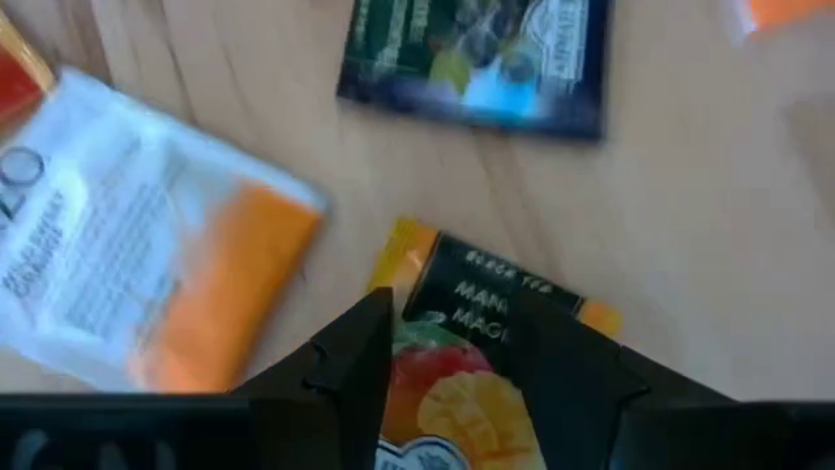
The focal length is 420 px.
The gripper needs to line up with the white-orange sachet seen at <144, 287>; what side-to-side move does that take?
7.9 cm to the left.
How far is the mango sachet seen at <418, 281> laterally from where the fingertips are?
1.1 cm to the left.
